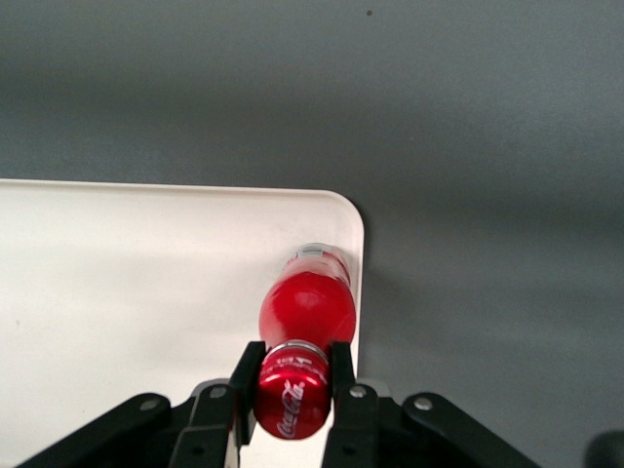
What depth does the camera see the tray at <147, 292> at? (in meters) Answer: 0.327 m, roughly.
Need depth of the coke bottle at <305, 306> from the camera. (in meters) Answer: It's roughly 0.170 m from the lens.
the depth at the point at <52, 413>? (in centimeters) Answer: 33.5 cm or so.
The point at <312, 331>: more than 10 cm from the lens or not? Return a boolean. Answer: True
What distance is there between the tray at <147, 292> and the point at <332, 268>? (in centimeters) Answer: Close to 18.8 cm.
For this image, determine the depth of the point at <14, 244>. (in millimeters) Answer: Maybe 333 mm.
